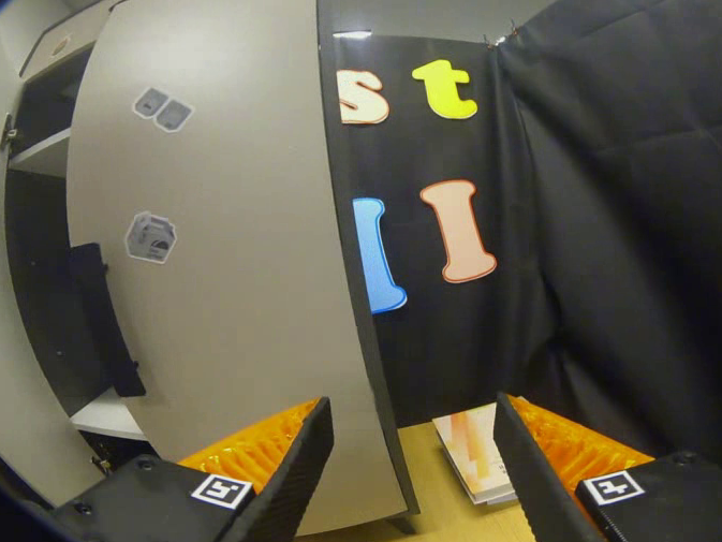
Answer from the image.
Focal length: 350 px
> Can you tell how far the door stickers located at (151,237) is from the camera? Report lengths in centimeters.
Somewhere near 26.3 centimeters.
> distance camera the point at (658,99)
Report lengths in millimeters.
The camera is 446 millimeters from the point at (658,99).
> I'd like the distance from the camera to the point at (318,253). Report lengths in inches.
The camera is 11.9 inches from the point at (318,253).
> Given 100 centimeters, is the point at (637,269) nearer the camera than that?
Yes.
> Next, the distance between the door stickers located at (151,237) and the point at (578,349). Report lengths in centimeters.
Estimated: 105.3 centimeters.
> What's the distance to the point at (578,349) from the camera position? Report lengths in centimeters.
About 84.1 centimeters from the camera.
